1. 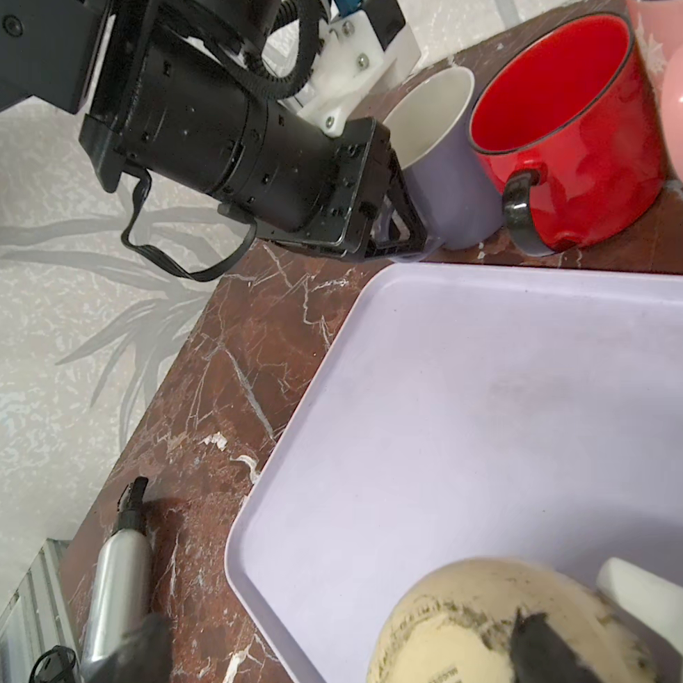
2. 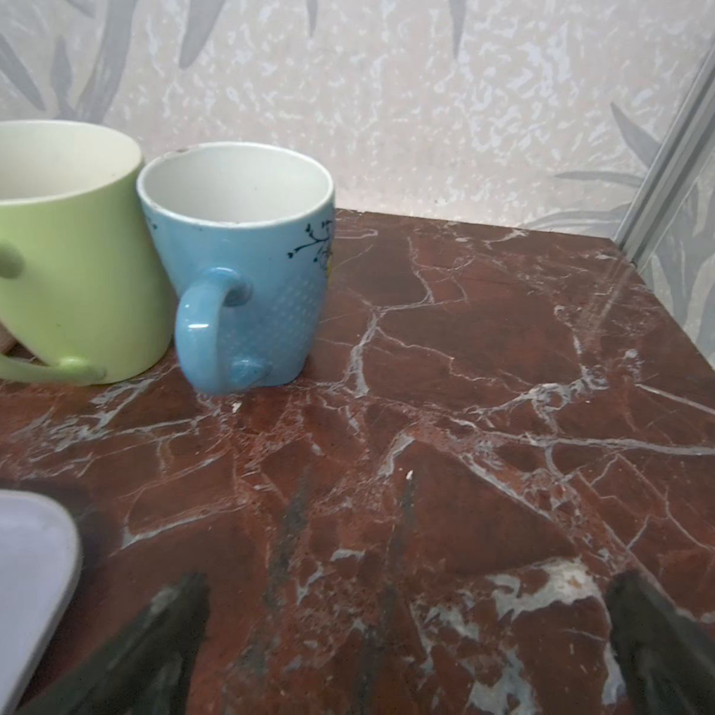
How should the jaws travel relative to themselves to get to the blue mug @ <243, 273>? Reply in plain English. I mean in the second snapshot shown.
Move 6.3 cm left, 4.3 cm up and 10.0 cm forward.

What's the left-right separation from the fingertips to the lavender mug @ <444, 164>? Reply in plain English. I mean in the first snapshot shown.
7.4 cm right.

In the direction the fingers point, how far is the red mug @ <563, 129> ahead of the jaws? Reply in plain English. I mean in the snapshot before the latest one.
18.8 cm from the fingertips.

